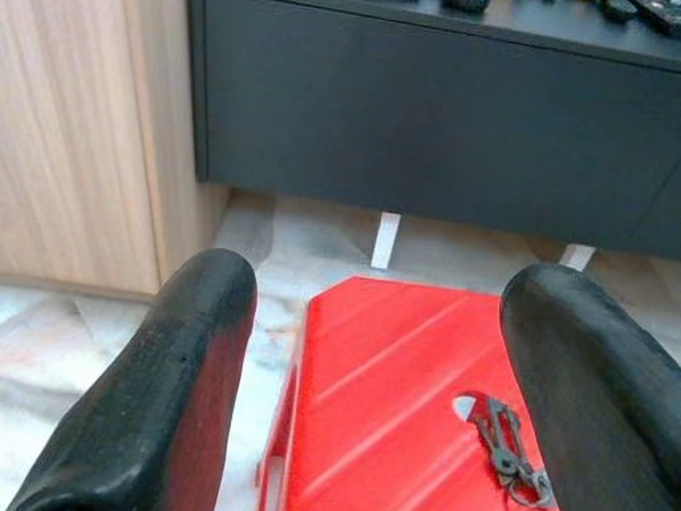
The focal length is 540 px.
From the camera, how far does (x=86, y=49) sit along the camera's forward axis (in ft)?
2.107

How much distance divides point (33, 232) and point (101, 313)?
20.1cm

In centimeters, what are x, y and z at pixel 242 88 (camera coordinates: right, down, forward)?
(-15.1, -25.8, 83.8)

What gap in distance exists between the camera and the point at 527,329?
9.5cm

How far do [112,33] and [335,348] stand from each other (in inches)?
18.24

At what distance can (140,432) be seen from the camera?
0.188ft

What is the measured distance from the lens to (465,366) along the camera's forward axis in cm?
43.6

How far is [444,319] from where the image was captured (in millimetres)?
474

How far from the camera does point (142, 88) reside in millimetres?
674

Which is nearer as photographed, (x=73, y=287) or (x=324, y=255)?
(x=73, y=287)

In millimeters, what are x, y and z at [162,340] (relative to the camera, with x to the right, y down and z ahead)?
(-23, 11, 69)

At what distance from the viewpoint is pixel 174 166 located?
83.1 cm

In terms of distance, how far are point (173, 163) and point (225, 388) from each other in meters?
0.791

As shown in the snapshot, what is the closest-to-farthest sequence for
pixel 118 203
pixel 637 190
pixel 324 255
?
pixel 118 203, pixel 637 190, pixel 324 255

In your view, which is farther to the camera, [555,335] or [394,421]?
[394,421]

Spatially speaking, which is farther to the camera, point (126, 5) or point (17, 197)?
point (17, 197)

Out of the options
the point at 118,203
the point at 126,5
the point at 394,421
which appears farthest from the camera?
the point at 118,203

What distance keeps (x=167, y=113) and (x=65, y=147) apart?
0.472 ft

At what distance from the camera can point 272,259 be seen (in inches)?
46.15

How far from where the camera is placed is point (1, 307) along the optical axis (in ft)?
3.138

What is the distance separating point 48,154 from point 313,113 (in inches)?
15.25

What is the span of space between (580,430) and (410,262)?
3.785 feet

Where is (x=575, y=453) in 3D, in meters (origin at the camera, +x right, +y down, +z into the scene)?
(0.035, 0.029, 0.078)
